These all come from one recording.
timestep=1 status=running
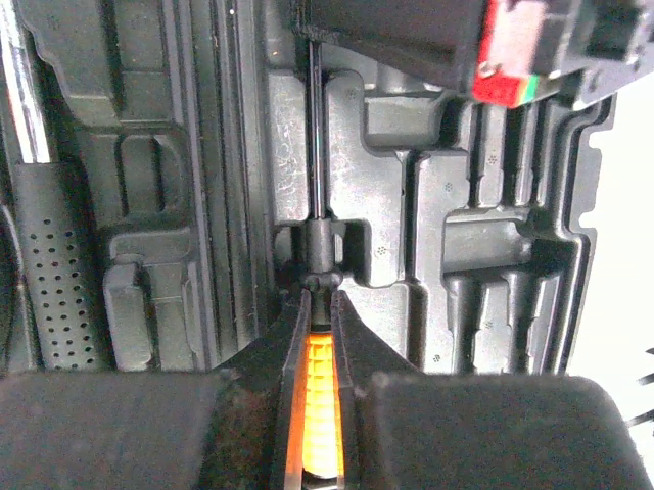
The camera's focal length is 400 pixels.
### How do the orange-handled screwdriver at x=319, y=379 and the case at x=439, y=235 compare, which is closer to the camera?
the orange-handled screwdriver

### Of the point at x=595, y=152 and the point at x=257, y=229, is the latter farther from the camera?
no

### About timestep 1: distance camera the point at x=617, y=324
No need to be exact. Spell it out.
twenty-four centimetres

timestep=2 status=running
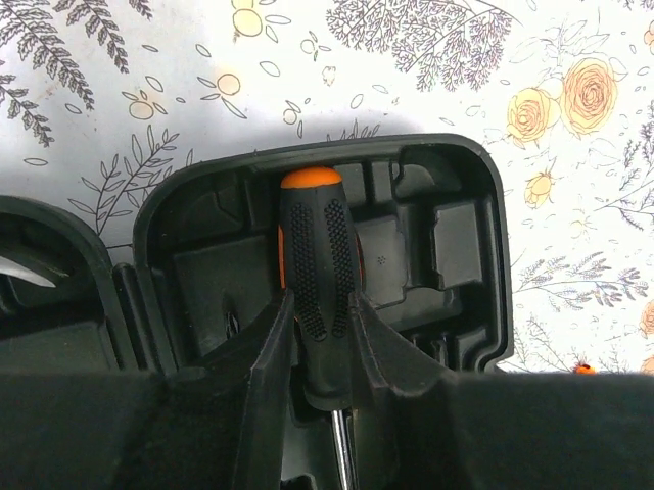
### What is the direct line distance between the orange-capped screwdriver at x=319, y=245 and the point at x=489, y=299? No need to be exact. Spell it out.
nine centimetres

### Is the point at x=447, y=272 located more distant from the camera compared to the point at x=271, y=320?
yes

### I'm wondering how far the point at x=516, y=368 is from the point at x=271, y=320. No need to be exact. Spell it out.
eighteen centimetres

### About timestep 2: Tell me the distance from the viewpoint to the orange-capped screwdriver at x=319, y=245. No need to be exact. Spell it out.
fifteen centimetres

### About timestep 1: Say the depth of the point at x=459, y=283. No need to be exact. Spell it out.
seventeen centimetres

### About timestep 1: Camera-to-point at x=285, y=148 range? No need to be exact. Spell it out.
thirteen centimetres

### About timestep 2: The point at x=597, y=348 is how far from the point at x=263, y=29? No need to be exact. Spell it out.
twenty-seven centimetres

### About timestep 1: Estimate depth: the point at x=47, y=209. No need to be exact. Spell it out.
twelve centimetres

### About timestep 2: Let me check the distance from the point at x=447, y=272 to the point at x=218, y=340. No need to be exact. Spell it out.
ten centimetres

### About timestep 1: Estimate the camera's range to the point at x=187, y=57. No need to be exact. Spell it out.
eleven centimetres

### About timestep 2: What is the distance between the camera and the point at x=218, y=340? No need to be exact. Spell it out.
sixteen centimetres

